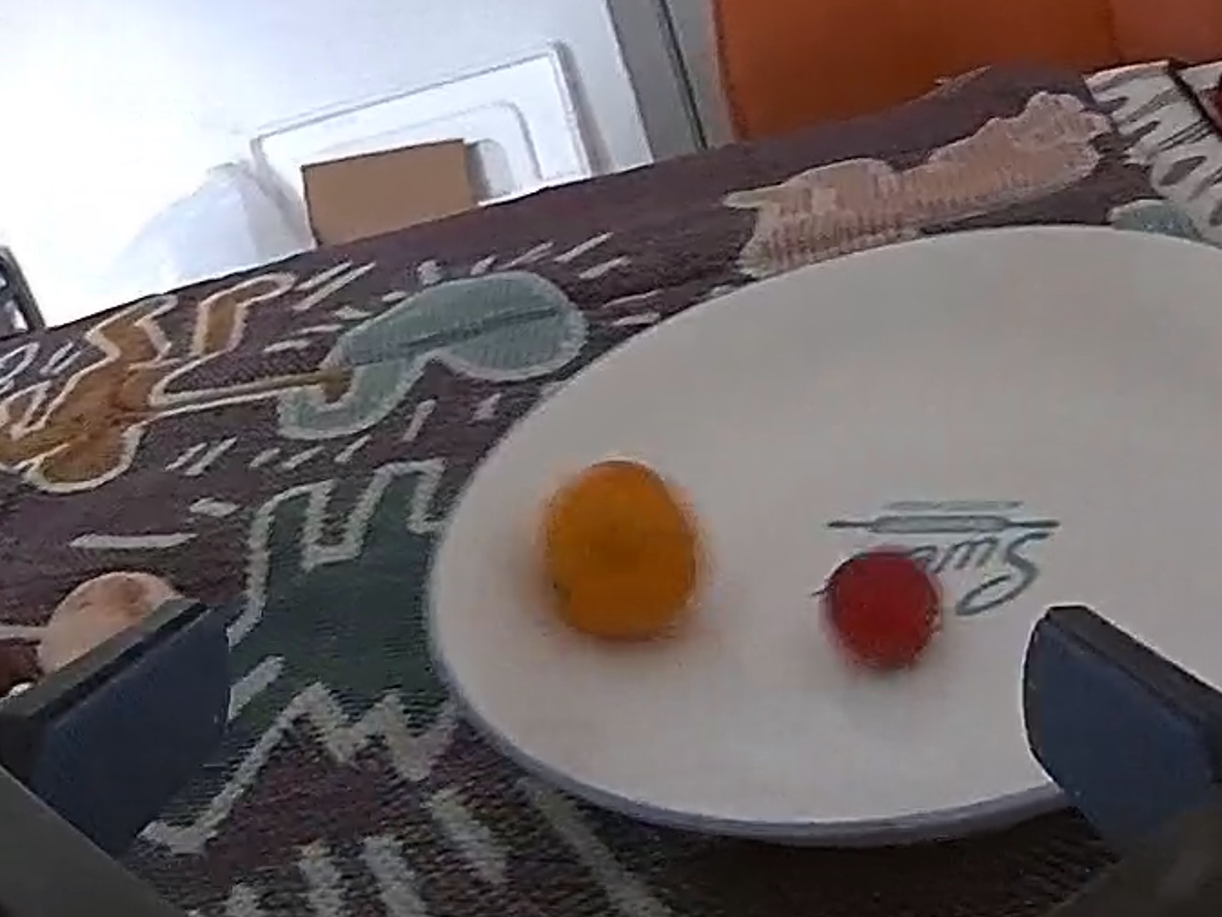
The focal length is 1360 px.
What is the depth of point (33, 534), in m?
0.437
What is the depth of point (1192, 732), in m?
0.092
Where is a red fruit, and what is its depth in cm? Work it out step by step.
Location: (885, 603)
Edges: (859, 556), (913, 664)
Size in the image = √((913 - 859)² + (664 - 556)²) = 121 px
Physical size ≈ 2.5 cm
Depth = focal length × physical size / size in the image = 1360 × 2.5 / 121 = 28.1 cm
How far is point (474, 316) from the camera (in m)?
0.492
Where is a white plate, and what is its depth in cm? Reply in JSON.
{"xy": [1146, 433], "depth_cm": 29.5}
